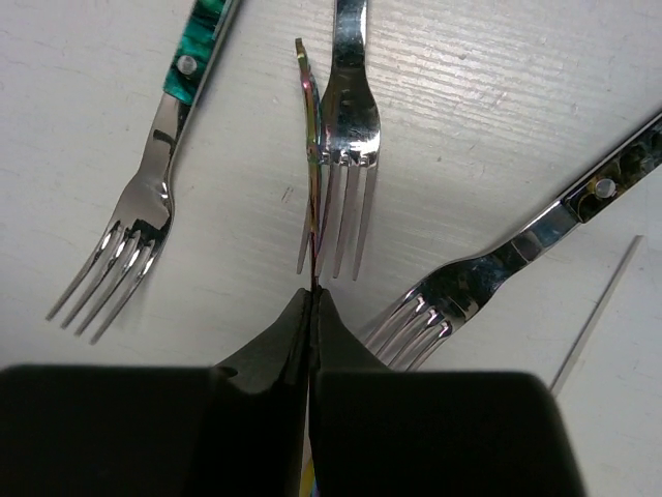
Query: Could you estimate how far the spot at [490, 230] is from the camera? Measure in millimetres.
Result: 149
Query: what depth is the spot at [620, 295] at
Measure in millimetres.
Result: 149
Query: Can you see whether the spot at [123, 330] or the spot at [71, 74] is farther from the camera?
Result: spot at [123, 330]
Query: Please report the distance between the lens and the spot at [541, 159]. Measure in millimetres.
Result: 141
Query: Compute the depth of the spot at [282, 110] in camera coordinates. Measure in millimetres.
Result: 148
Query: How far off is the spot at [590, 288] from whoever took this picture? Measure in millimetres.
Result: 150
